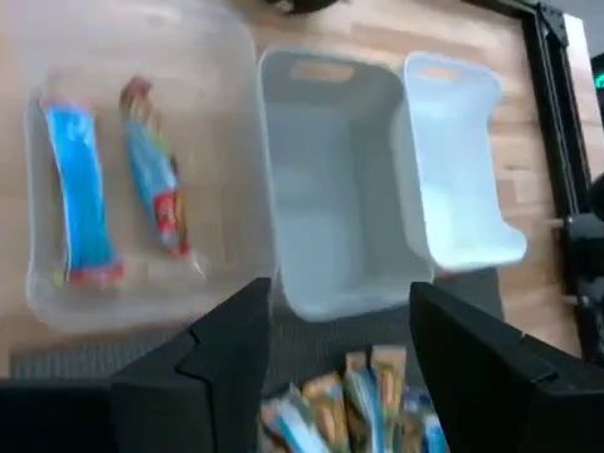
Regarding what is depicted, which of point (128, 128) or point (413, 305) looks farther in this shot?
point (128, 128)

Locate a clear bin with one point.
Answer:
[225,87]

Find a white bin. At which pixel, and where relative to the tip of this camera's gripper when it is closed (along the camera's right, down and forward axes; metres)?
(459,189), offset (0.165, -0.062, 0.344)

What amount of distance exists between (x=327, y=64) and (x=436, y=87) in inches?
6.40

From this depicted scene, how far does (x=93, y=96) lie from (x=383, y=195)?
25.4 centimetres

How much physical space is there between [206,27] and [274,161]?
13.1cm

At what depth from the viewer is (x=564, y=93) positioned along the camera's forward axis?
61.7 centimetres

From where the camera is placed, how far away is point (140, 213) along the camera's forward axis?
12.24 inches

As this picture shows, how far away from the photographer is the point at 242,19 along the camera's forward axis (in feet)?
1.24

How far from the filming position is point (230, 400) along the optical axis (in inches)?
2.62

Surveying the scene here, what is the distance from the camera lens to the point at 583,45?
68.4cm

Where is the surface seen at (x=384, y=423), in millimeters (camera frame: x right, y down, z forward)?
(73, 173, 353)

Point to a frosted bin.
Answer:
(273, 150)

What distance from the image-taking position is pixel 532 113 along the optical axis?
591 millimetres

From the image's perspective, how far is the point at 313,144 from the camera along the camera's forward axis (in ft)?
1.30

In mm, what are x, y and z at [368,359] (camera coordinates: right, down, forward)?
(63, 127, 386)

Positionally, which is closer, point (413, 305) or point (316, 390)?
point (413, 305)

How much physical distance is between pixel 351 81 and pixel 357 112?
1.70 inches

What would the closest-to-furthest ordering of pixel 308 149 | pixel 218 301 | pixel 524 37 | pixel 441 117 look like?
1. pixel 218 301
2. pixel 308 149
3. pixel 441 117
4. pixel 524 37

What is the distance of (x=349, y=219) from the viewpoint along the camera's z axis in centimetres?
40.4
